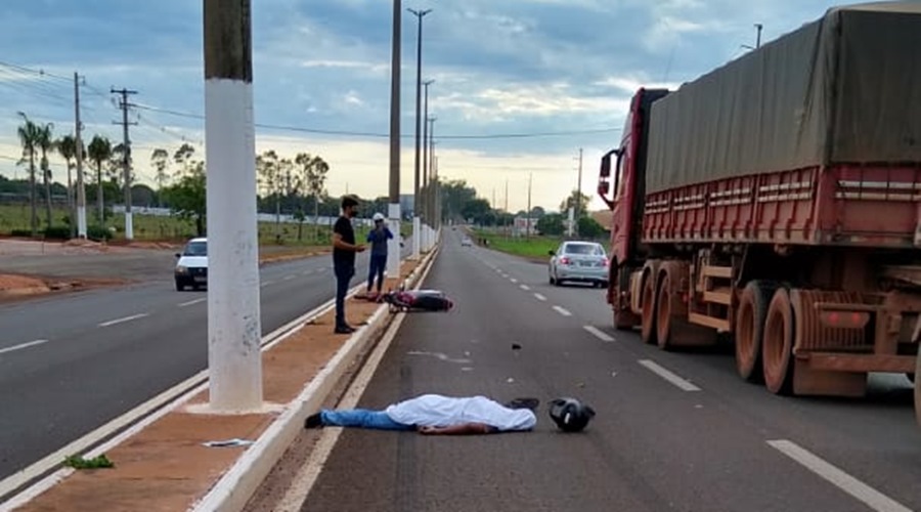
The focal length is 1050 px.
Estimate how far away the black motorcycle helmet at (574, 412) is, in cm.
890.6
